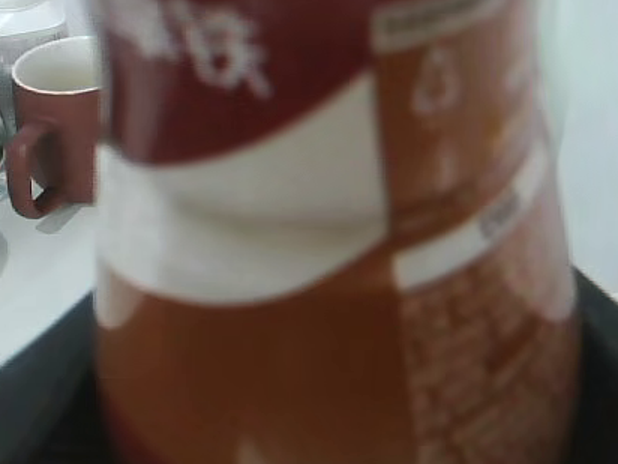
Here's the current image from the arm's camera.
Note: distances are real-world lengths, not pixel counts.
The vector from the spot at <65, 176> to the spot at <518, 364> has a length of fifty-two centimetres.
The spot at <518, 364> is at a depth of seven centimetres.
The camera sees the spot at <351, 434> at a depth of seven centimetres.
The distance separating the spot at <41, 60> and the spot at <83, 233> is roughly thirteen centimetres.
The spot at <351, 434> and the spot at <72, 256> are forty-eight centimetres apart.
In this image, the depth of the spot at <72, 256> is roughly fifty-two centimetres.
The estimated depth of the spot at <83, 233> from the camera is fifty-four centimetres.
